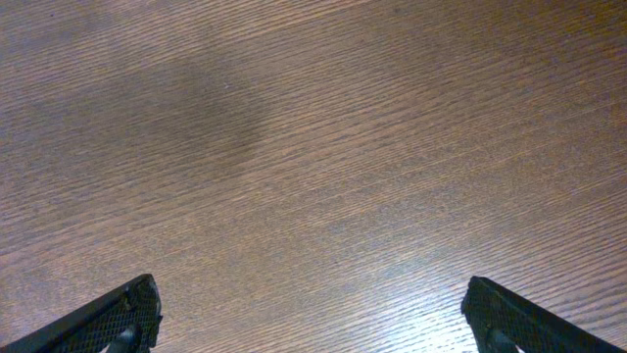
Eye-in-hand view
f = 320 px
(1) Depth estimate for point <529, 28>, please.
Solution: That's 24 centimeters.
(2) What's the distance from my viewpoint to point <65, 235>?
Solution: About 21 centimeters from the camera.
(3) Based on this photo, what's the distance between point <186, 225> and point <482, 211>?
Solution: Around 20 centimeters, point to point.
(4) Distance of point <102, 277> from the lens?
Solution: It's roughly 20 centimeters from the lens.
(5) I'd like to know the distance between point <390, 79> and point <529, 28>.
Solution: I'd say 12 centimeters.
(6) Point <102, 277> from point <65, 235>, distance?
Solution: It's about 4 centimeters.
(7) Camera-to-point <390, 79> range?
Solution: It's about 23 centimeters away.
